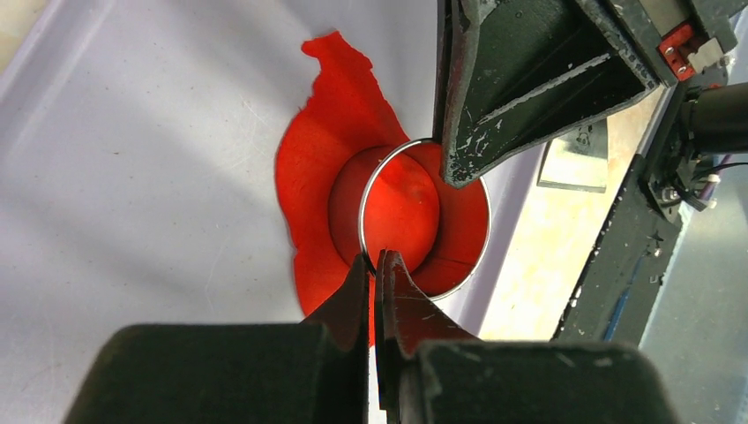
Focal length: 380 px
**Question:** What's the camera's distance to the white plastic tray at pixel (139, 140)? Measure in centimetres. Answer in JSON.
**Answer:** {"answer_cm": 13.1}

